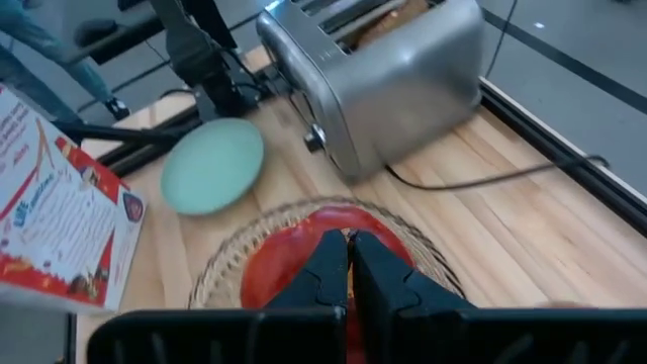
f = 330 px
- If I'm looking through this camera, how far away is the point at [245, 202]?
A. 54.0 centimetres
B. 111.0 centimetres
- A. 54.0 centimetres
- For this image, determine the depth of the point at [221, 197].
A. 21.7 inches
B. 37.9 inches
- A. 21.7 inches
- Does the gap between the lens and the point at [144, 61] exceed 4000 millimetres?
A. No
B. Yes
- A. No
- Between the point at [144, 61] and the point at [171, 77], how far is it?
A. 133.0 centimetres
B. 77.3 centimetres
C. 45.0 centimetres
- C. 45.0 centimetres
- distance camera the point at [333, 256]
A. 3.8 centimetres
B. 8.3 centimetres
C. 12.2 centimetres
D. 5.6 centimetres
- B. 8.3 centimetres
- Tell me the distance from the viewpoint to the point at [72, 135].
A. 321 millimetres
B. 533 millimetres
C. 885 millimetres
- B. 533 millimetres
